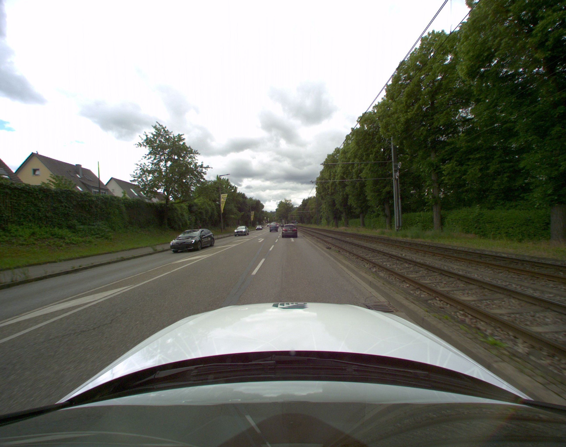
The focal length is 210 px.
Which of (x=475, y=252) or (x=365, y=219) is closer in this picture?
(x=475, y=252)

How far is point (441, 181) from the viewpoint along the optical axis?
1758 centimetres

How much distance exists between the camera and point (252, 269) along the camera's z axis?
7.16 meters

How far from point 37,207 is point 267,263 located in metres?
15.5

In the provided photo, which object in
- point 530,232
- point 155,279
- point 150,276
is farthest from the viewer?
point 530,232

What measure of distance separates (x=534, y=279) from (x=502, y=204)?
1155cm

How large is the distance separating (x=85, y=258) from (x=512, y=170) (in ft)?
83.2

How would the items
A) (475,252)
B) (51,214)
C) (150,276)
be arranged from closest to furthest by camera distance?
(150,276) → (475,252) → (51,214)

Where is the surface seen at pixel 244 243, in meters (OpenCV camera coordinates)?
(-3.61, 1.74, 17.95)

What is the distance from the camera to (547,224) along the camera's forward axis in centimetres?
1049

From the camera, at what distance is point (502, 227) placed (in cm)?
1245

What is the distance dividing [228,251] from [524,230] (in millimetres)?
16305

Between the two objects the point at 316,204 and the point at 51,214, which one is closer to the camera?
the point at 51,214

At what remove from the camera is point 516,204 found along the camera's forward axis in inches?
520

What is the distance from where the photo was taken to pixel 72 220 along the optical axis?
15.0 metres

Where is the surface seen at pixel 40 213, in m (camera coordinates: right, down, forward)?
(-15.30, -0.55, 13.17)

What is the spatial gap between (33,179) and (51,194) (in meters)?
32.4

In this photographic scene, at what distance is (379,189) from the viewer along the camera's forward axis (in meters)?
24.7

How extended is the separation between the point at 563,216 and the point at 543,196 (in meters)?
1.15

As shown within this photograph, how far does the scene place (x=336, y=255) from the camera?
29.3 ft

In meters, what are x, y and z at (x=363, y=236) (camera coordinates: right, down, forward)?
(8.33, 1.55, 22.91)

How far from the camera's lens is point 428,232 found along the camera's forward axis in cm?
1603

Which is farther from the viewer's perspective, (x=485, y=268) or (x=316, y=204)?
(x=316, y=204)
